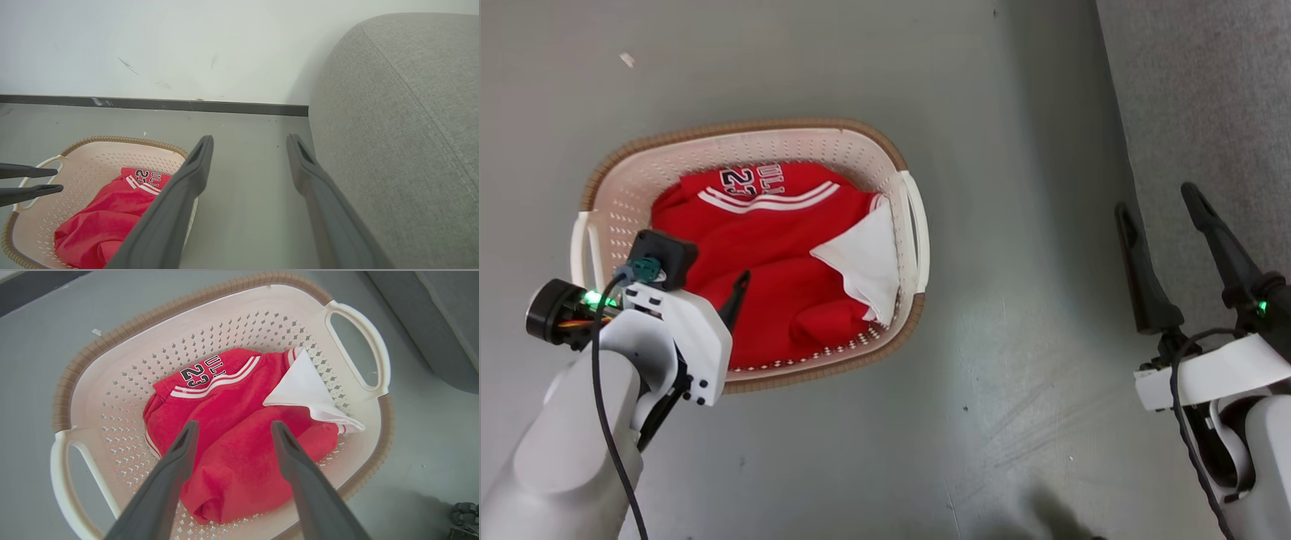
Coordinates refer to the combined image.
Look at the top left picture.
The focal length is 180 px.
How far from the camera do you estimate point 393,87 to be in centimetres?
19.3

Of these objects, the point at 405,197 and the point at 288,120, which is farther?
the point at 288,120

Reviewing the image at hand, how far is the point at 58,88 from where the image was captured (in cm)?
62.5

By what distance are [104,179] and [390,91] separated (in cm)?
56.7

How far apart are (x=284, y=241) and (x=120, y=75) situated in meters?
0.62

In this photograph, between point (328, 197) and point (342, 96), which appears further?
point (342, 96)

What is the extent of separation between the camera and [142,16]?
0.41 metres

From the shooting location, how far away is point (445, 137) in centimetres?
14.1

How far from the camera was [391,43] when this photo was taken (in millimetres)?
222

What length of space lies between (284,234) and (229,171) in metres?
0.19

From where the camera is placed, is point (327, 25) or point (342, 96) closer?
point (342, 96)

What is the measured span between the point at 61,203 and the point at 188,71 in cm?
40.7

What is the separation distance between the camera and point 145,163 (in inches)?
16.84

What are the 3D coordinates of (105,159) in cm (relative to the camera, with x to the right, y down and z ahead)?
(-30.4, 6.1, 41.8)

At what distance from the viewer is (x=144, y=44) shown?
465 mm

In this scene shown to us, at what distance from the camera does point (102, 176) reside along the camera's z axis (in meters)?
0.43

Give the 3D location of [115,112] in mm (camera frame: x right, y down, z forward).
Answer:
(-433, -73, 648)
